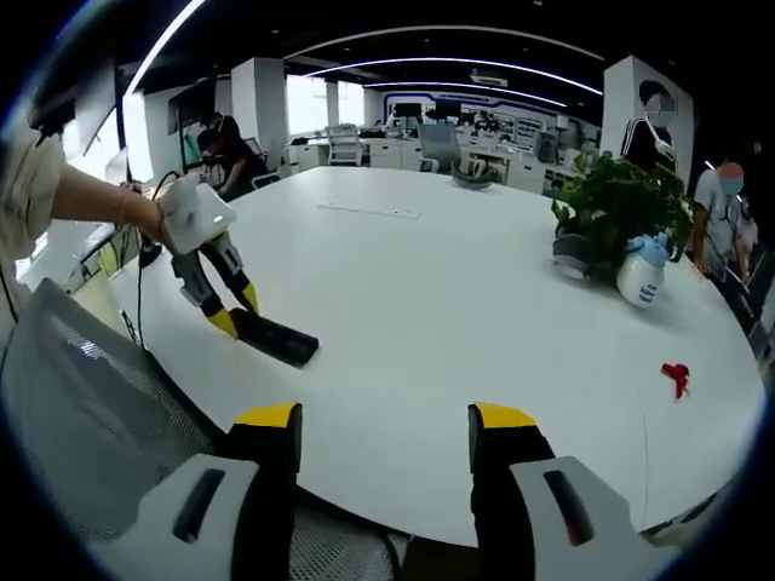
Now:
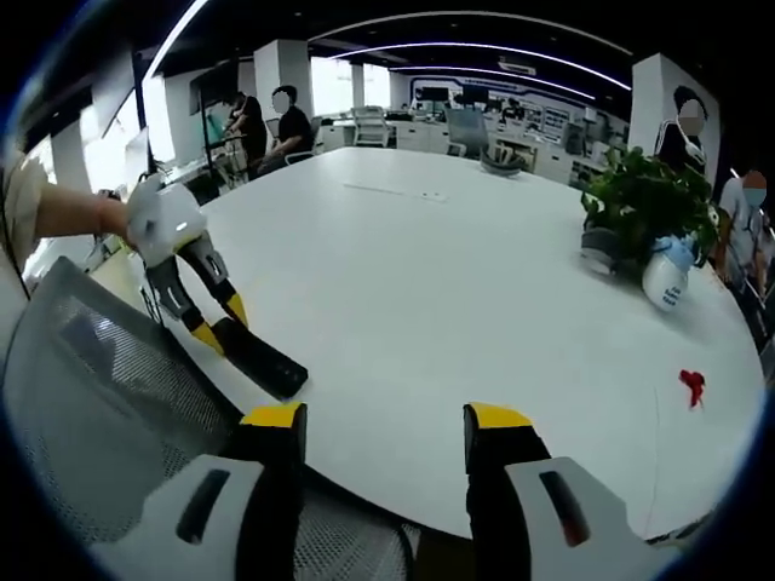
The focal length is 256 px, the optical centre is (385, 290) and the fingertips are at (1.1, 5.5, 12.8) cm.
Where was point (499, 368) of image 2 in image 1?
[482, 375]
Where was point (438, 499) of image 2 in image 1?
[430, 504]
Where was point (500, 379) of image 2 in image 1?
[484, 385]
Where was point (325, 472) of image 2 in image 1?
[313, 488]
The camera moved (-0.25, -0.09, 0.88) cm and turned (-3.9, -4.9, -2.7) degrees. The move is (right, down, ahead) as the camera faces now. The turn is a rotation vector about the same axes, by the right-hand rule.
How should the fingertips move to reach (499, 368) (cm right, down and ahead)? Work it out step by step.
In image 1: (482, 375)
Lens distortion: small
Without the rotation = (482, 375) rotated by (3.9, 4.9, 2.7) degrees = (502, 364)
Parallax in y = 364 - 368 = -4 px, too small to triangulate
Depth by eye ≈ 24.5 cm
Right of the camera ≈ 12.2 cm
Down from the camera ≈ 8.3 cm
Offset = (right, down, depth) - fingertips = (12.2, 8.3, 24.5) - (1.1, 5.5, 12.8) = (11.1, 2.8, 11.7) cm
Between the fingers? no
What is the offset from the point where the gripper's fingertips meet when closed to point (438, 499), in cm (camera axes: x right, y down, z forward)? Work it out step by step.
In image 1: (430, 504)
Lens distortion: too large to triangulate
Depth by eye ≈ 15.1 cm
Right of the camera ≈ 4.3 cm
Down from the camera ≈ 16.8 cm
Offset = (right, down, depth) - fingertips = (4.3, 16.8, 15.1) - (1.1, 5.5, 12.8) = (3.2, 11.3, 2.3) cm
Between the fingers? no
